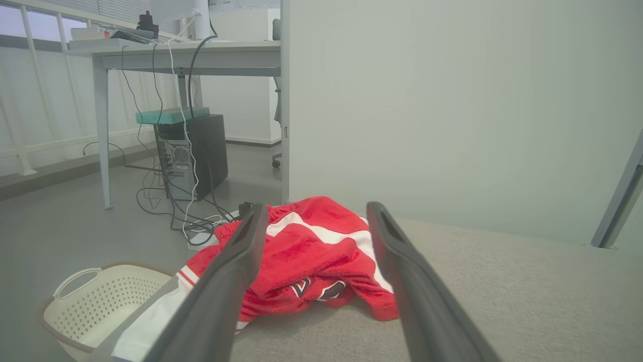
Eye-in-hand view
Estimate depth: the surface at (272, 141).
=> 2912 millimetres
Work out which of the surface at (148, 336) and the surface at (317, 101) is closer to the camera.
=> the surface at (148, 336)
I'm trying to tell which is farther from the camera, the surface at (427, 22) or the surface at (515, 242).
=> the surface at (427, 22)
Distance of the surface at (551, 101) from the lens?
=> 606 millimetres
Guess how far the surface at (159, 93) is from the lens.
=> 2302 millimetres
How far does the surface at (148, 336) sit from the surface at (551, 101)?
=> 926 millimetres
